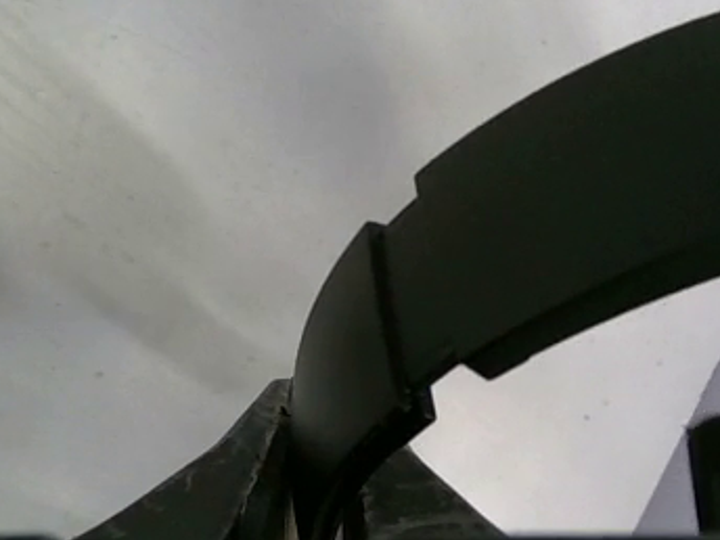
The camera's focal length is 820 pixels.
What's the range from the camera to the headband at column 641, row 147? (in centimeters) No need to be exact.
Roughly 7 cm
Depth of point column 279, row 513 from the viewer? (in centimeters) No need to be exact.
Roughly 10 cm
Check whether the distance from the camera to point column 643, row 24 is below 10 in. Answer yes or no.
No
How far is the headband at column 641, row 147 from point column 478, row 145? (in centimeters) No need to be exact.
Roughly 2 cm
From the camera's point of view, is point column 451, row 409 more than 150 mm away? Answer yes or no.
Yes
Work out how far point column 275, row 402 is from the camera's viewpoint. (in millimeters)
Roughly 125 mm
